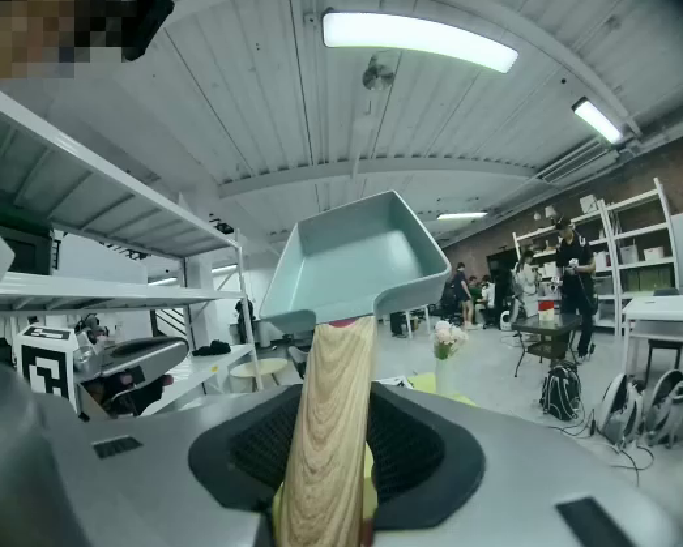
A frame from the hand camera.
> So how far away from us is point [344, 115] in this picture in meters? Just the number.
1.61
> What's the distance between the pan at [346, 261] and point [178, 154] in meters? Just the number.
2.26
> Depth comparison between point [412, 179] and the pan at [346, 261]: which is farther?
point [412, 179]
> Which of point [401, 272] and point [350, 109] is the camera farther from?
point [350, 109]
> Given point [178, 154] and point [200, 172], return the one farther from the camera.
point [200, 172]
> Point [310, 296] — depth in meters? Just the number.
0.18
> Determine the distance from point [401, 272] to point [310, 296]. In meters, please. Just the number.
0.09
